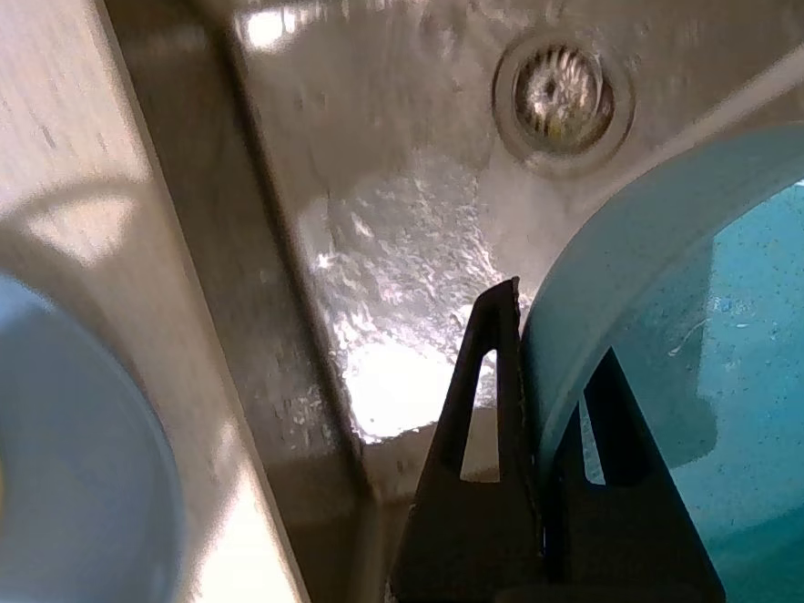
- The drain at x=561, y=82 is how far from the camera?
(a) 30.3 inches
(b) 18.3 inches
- (b)
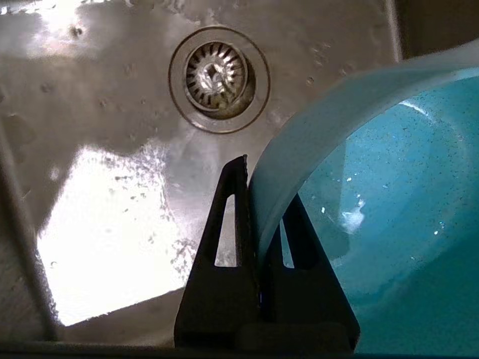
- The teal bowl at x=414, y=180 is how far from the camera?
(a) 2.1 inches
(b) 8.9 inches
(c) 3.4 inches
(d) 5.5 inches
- (d)
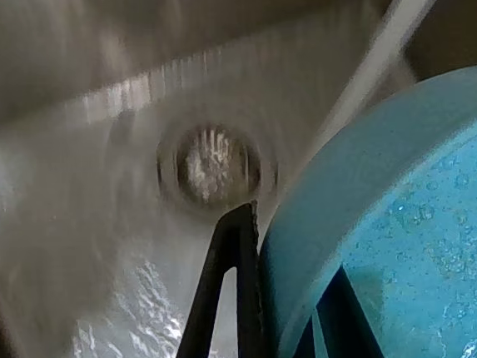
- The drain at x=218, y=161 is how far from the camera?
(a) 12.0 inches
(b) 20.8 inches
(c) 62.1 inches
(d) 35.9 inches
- (b)
